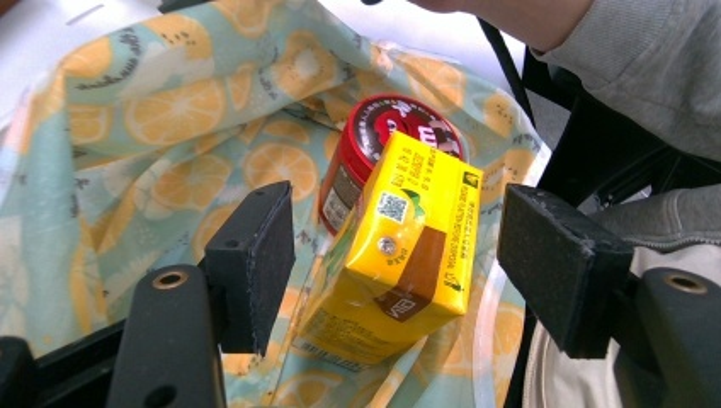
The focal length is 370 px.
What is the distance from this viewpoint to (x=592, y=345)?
7.3 cm

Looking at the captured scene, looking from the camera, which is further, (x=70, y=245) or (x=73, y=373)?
(x=70, y=245)

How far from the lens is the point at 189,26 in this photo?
14.3 cm

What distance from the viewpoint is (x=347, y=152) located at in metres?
0.19

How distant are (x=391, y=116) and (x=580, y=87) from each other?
9.57 inches

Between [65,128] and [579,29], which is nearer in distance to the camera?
[65,128]

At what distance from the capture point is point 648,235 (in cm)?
33.9

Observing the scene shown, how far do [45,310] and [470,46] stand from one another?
40.9 centimetres

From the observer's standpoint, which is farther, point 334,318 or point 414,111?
point 414,111

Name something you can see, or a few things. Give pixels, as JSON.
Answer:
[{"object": "red-lidded can", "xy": [383, 140]}]

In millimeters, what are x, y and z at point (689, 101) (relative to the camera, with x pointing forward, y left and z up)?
(285, -256, 80)

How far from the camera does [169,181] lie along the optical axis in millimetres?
196

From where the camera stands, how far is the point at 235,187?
0.23m

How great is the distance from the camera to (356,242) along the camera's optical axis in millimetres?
115

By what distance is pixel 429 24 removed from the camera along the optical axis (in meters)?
0.39

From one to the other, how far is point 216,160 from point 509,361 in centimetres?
18.8

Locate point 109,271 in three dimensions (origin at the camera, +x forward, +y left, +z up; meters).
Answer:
(0.156, 0.107, -0.029)

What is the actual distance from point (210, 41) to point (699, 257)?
359mm
